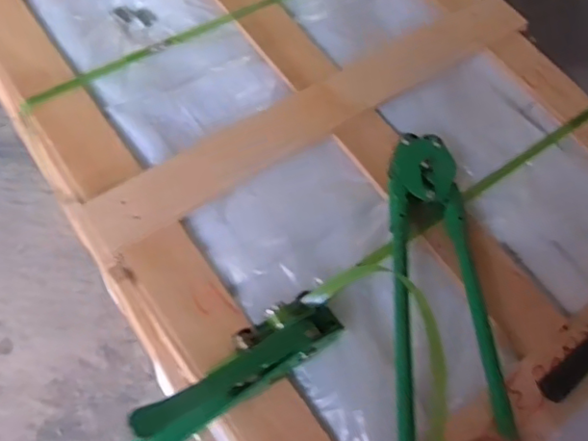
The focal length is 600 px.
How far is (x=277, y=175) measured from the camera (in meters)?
0.834

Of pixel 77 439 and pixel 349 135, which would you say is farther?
pixel 77 439

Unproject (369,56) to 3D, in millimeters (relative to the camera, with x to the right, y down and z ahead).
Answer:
(119, -260, 938)

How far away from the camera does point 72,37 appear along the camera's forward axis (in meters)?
0.918

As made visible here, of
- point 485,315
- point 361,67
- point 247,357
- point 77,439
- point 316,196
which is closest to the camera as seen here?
point 247,357

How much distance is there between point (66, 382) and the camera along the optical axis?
1482 mm

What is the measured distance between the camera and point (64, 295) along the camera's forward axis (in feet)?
5.173

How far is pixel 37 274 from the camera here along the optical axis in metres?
1.610

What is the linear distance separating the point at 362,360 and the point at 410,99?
418mm

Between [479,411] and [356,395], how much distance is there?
5.58 inches

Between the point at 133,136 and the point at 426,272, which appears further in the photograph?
the point at 133,136

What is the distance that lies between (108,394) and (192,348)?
0.875m

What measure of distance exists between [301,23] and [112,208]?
1.442 ft

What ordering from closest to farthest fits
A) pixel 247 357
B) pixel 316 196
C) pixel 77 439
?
1. pixel 247 357
2. pixel 316 196
3. pixel 77 439

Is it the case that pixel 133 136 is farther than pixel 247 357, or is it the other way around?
pixel 133 136

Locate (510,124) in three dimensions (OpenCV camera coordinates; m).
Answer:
(0.330, -0.146, 0.900)

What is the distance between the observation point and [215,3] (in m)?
0.984

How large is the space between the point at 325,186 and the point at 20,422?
1057 mm

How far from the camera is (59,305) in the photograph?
1566 mm

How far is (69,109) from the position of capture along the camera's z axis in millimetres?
848

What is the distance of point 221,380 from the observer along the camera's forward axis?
62.2 centimetres

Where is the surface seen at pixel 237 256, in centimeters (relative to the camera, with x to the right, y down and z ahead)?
(-7.2, 4.6, 77.6)

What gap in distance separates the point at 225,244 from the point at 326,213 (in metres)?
0.142
